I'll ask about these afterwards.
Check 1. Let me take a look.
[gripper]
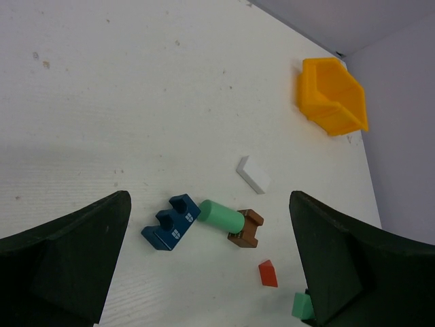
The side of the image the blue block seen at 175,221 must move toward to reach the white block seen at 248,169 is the right.
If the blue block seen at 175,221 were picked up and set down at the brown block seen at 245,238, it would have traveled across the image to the right.
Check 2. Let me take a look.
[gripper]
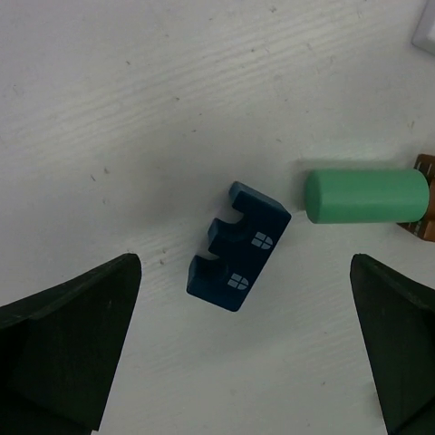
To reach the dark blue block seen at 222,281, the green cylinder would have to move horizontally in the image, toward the left.
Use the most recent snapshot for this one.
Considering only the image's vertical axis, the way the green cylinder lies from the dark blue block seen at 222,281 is up.
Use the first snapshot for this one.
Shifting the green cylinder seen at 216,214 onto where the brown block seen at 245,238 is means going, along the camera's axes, 3.8 centimetres to the right, 3.6 centimetres down and 2.2 centimetres forward.
